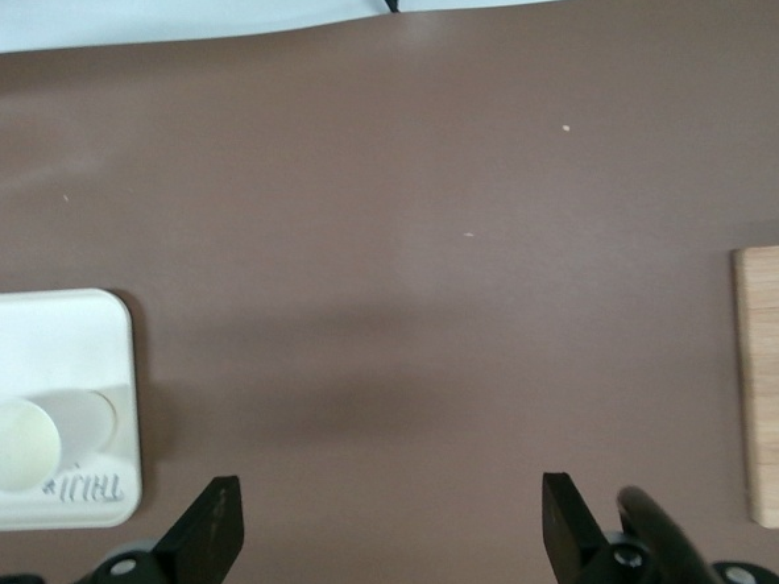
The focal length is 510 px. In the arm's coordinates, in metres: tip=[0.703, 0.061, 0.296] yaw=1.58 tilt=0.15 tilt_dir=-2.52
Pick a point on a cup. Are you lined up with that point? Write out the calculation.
Cup: at (50, 431)
Going straight down, the gripper lands at: (438, 363)
Gap right in the image ≈ -0.305 m
Gap up in the image ≈ -0.043 m
Image right, in the arm's axes = (cos(yaw), sin(yaw)) = (cos(1.58), sin(1.58)) = (-0.009, 1.000)
Image up, in the arm's axes = (-sin(yaw), cos(yaw)) = (-1.000, -0.009)
Move = gap right × image right + gap up × image up = -0.305 × (-0.009, 1.000) + (-0.043) × (-1.000, -0.009) = (0.046, -0.305) m
New position = tip + move = (0.703, 0.061) + (0.046, -0.305) = (0.749, -0.244) m
Distance to move = √(0.046² + (-0.305)²) = 0.308 m
Lined up (within 0.02 m)? 0.308 ≥ 0.02, so no
